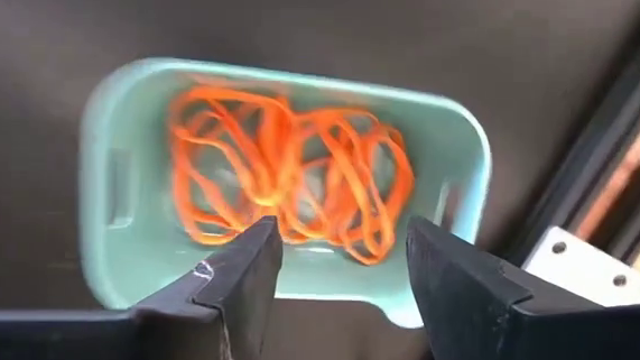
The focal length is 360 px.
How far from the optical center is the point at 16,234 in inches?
7.43

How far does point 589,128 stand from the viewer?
0.730 ft

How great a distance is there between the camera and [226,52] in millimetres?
183

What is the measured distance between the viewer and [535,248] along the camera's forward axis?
0.221 meters

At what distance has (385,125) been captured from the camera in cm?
18.8

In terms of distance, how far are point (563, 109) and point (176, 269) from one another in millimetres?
237

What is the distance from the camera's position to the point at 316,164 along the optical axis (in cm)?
18.9

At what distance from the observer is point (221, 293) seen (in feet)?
0.204

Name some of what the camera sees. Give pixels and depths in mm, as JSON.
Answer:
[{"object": "teal basket", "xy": [283, 182], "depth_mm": 176}]

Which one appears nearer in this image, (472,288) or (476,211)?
(472,288)

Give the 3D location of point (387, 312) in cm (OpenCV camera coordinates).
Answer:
(3.2, 6.3, 17.4)

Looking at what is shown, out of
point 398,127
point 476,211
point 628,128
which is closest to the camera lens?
point 476,211

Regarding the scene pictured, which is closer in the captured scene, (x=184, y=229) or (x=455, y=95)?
(x=184, y=229)

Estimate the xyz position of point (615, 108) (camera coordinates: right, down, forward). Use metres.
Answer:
(0.176, -0.043, 0.216)

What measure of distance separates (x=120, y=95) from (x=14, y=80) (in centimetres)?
9.3

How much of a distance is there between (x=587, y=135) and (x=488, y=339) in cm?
21.2

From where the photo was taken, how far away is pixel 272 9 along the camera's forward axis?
182 millimetres
